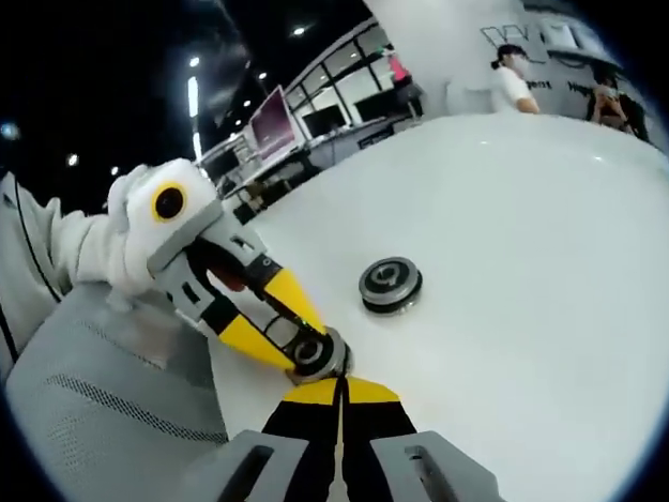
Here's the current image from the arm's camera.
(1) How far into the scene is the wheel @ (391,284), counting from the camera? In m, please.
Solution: 0.14
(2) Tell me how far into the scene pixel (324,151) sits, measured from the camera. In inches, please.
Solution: 86
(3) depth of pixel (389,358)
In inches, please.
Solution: 5
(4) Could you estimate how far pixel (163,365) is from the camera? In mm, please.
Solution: 213
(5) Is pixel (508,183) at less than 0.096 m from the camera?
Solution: No
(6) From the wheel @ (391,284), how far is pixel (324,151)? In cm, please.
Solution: 230
